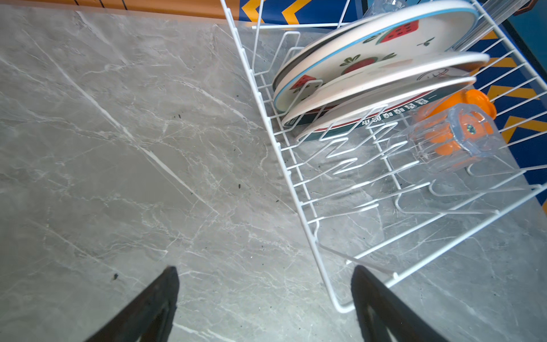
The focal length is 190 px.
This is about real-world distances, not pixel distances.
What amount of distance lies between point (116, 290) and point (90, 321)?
29 millimetres

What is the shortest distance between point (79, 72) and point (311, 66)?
32.1 centimetres

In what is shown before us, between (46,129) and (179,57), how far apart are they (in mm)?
195

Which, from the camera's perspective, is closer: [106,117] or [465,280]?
[106,117]

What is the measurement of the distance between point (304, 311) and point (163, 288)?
0.700 ft

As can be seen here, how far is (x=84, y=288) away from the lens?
19.6 centimetres

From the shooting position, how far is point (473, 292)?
0.931ft

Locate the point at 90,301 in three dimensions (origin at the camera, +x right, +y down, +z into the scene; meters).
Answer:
(-0.179, 0.128, 0.194)

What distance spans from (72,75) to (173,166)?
18.9 centimetres

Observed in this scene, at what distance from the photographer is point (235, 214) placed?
0.251m

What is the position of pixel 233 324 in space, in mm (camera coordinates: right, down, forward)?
(-37, 164, 214)

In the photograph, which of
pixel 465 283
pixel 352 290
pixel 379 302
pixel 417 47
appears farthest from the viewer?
pixel 465 283

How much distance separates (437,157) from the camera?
246mm

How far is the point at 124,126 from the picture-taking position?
0.258 m

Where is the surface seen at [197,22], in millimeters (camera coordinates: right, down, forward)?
(-124, -244, 344)

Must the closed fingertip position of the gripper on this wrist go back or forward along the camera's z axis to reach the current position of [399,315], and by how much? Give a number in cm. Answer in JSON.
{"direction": "back", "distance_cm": 2.8}

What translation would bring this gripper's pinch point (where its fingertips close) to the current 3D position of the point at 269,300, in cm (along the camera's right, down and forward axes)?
(0.4, 9.7, 13.4)

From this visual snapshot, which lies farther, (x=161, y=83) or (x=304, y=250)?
(x=161, y=83)

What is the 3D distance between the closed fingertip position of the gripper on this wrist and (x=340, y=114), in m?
0.159

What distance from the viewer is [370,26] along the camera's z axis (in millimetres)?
153

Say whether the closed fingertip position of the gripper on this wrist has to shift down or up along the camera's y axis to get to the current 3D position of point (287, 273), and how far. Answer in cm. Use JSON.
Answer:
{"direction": "down", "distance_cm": 7.4}

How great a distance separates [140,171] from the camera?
244 mm

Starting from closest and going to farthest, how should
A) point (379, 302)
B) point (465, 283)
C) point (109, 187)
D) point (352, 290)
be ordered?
point (379, 302) → point (352, 290) → point (109, 187) → point (465, 283)

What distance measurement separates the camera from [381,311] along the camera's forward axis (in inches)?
2.94

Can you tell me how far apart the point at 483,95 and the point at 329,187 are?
28.7 centimetres

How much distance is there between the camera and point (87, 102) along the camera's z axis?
0.258 meters

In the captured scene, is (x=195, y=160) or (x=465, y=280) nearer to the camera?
(x=195, y=160)
